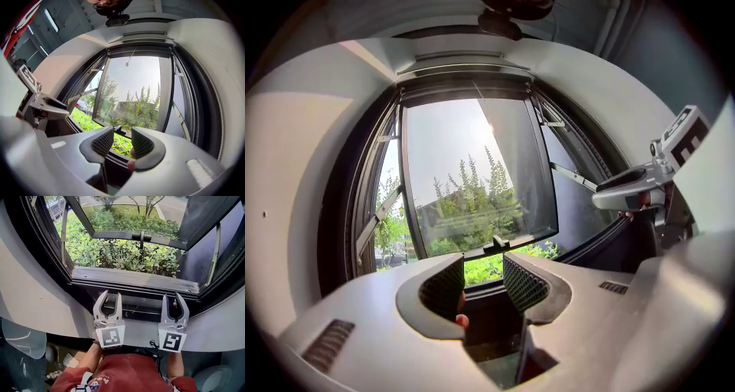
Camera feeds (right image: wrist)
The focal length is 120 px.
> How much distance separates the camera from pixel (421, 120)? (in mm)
Around 442 mm
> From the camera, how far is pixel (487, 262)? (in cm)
Around 61.7 cm
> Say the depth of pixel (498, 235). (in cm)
Around 52.5 cm
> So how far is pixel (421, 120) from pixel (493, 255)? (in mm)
Around 699 mm
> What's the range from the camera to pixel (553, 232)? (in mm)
Around 534 mm
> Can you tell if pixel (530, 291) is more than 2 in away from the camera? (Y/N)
Y
